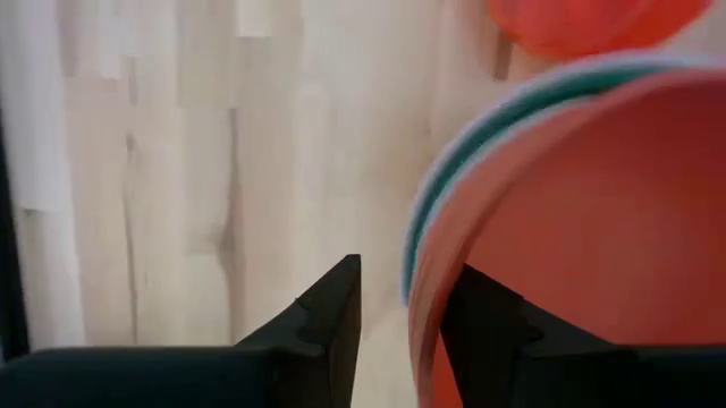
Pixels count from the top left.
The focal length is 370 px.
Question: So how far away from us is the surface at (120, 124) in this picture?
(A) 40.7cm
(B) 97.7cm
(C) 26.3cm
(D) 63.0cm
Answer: (C) 26.3cm

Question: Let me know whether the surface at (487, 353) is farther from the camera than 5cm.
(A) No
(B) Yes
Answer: (B) Yes

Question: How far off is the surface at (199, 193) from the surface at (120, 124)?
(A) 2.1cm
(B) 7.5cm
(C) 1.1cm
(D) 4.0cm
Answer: (B) 7.5cm

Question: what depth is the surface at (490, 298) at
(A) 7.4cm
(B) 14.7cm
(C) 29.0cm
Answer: (A) 7.4cm

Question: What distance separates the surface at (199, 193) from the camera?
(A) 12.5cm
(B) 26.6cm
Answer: (B) 26.6cm

